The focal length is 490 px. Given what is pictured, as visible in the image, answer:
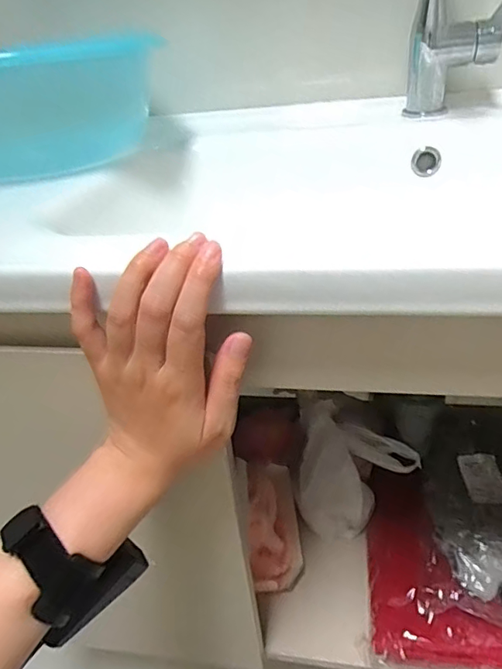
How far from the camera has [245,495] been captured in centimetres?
57.5

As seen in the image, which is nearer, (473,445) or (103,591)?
(103,591)

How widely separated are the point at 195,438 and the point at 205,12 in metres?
0.988

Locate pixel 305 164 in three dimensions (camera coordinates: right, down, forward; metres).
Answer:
(0.060, -0.186, 0.533)

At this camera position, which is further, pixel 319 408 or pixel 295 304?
pixel 319 408

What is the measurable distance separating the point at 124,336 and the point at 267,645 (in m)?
0.445

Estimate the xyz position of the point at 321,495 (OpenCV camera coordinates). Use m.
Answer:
(0.082, 0.189, 0.572)

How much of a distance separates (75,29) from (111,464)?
0.776 metres

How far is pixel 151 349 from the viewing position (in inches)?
10.17

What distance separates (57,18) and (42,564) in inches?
31.63

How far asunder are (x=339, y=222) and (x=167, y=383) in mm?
326

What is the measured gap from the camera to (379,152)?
0.539 meters

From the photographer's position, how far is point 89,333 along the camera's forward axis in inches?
10.65

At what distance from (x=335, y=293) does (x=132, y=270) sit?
0.112m

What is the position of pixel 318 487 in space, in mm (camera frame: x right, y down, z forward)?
(78, 179, 570)

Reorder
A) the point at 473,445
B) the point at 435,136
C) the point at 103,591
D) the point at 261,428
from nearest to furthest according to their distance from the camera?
the point at 103,591 → the point at 435,136 → the point at 473,445 → the point at 261,428

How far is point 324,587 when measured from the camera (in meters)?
0.588

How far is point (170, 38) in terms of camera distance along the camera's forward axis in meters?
0.954

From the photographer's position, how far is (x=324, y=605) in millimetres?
574

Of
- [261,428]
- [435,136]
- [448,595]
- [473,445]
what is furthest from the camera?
[261,428]

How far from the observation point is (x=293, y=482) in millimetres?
621

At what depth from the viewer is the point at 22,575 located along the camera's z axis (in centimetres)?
25.3

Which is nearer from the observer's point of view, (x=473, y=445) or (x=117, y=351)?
(x=117, y=351)
